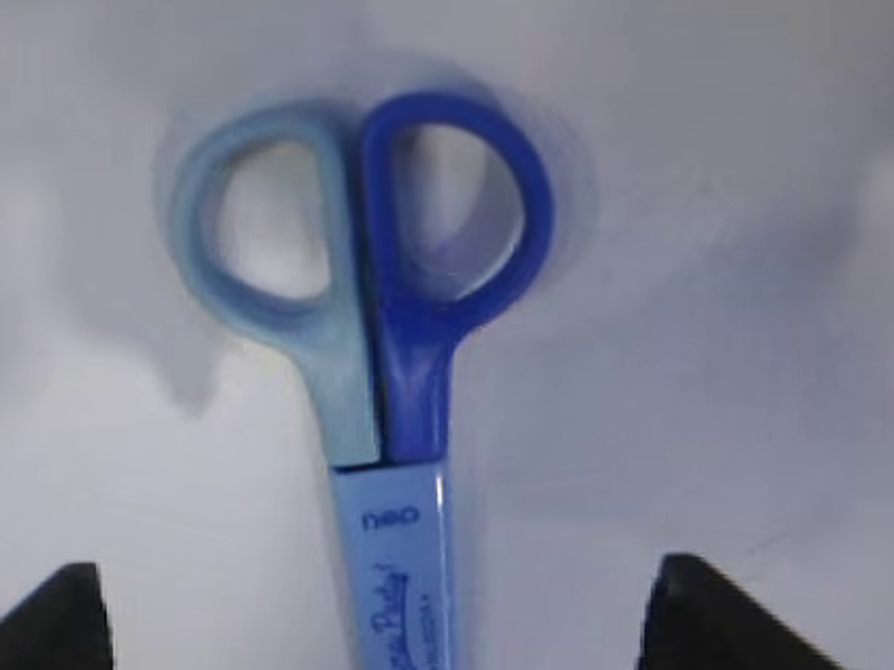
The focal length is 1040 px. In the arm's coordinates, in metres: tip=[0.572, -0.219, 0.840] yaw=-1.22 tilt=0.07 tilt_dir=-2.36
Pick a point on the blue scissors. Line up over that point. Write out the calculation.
Blue scissors: at (380, 434)
Spot straight below the gripper: (362, 424)
Gap right in the image ≈ 0.003 m
Gap up in the image ≈ -0.002 m
Image right, in the arm's axes = (cos(yaw), sin(yaw)) = (cos(-1.22), sin(-1.22)) = (0.344, -0.939)
Image up, in the arm's axes = (-sin(yaw), cos(yaw)) = (0.939, 0.344)
Move = gap right × image right + gap up × image up = 0.003 × (0.344, -0.939) + (-0.002) × (0.939, 0.344) = (-0.001, -0.004) m
Target = tip + move = (0.572, -0.219) + (-0.001, -0.004) = (0.571, -0.223) m
Length of the move = √((-0.001)² + (-0.004)²) = 0.004 m
Already lined up (within 0.02 m)? 0.004 < 0.02, so yes
